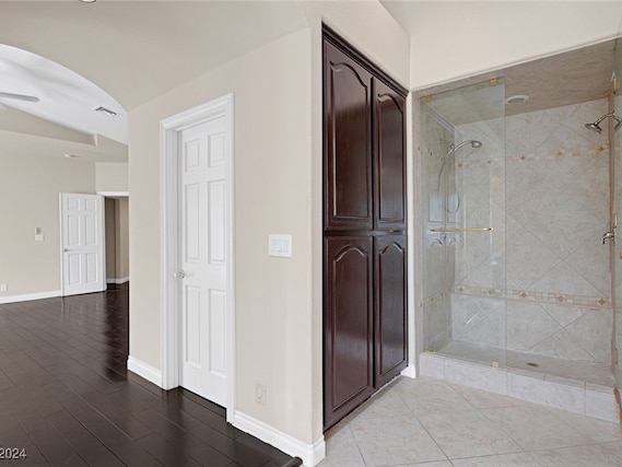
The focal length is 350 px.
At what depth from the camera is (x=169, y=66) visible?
2394 mm

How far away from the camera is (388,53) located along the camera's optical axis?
2562mm

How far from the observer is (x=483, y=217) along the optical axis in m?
3.20

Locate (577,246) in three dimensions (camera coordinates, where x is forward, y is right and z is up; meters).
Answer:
(3.20, 2.48, -0.12)

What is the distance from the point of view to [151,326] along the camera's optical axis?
2874mm

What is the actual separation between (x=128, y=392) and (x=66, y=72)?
356 centimetres

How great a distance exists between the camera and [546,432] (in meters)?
2.08

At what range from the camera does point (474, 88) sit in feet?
9.26

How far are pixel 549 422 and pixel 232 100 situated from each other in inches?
113

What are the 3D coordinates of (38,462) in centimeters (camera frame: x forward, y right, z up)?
(185, -144, -121)

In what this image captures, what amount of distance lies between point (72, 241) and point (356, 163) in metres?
6.82

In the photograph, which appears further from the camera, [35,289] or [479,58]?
[35,289]

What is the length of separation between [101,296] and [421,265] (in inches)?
245

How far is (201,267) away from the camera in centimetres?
260

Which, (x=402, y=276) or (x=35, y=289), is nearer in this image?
(x=402, y=276)

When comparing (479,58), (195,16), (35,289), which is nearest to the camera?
(195,16)

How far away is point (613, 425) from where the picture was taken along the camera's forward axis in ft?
7.04

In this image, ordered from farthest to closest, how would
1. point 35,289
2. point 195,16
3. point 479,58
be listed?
point 35,289, point 479,58, point 195,16

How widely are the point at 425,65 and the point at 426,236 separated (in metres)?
1.44

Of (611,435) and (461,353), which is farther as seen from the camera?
(461,353)

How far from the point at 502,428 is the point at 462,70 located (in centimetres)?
251

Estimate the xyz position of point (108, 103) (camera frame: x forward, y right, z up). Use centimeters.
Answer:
(468, -272, 175)

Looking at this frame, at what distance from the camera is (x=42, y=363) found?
3.24 meters
